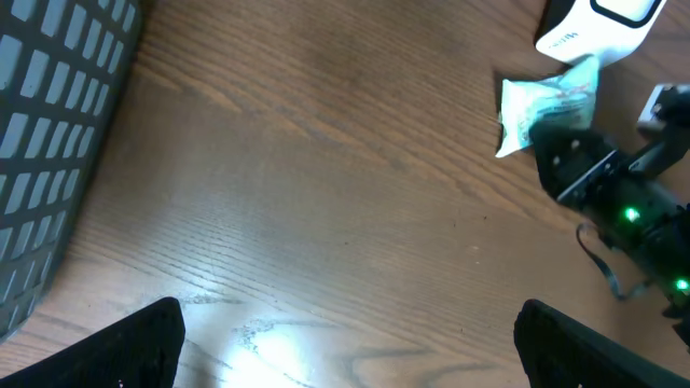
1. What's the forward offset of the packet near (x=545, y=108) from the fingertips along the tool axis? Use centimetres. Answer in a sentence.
Counting only the direction the gripper points, the packet near (x=545, y=108) is ahead of the jaw tips by 32.0 cm.
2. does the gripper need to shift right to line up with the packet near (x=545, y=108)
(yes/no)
Yes.
